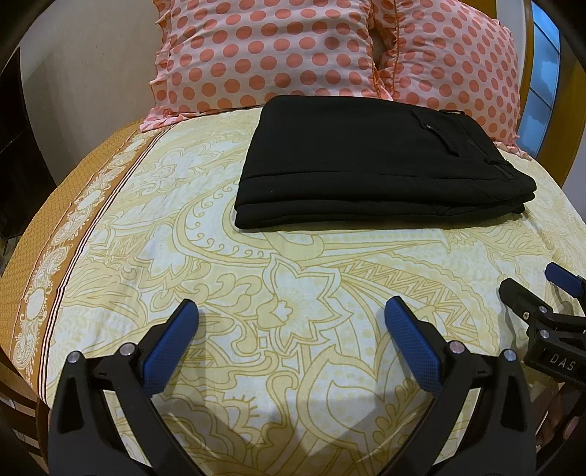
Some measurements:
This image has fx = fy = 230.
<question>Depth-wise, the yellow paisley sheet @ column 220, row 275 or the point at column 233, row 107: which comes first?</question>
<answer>yellow paisley sheet @ column 220, row 275</answer>
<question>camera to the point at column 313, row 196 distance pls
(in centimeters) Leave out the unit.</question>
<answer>14.6</answer>
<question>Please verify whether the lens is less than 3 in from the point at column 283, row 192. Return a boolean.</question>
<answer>false</answer>
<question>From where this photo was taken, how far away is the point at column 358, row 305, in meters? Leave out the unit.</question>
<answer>0.113</answer>
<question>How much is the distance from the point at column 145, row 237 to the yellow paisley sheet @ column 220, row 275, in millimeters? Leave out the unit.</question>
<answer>78</answer>
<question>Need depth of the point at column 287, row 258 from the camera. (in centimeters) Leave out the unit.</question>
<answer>13.5</answer>
